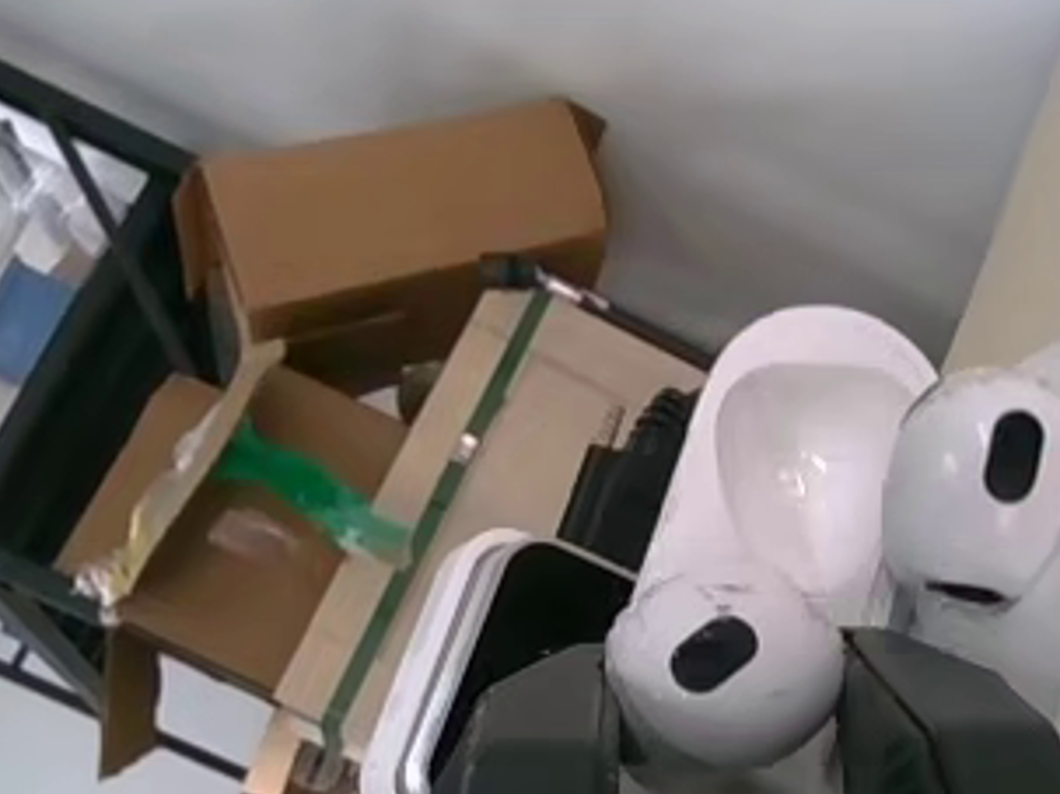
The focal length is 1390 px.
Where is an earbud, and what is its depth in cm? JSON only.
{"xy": [729, 662], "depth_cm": 9.4}
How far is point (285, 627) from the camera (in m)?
1.064
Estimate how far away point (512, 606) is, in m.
0.197
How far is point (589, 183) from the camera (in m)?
1.127
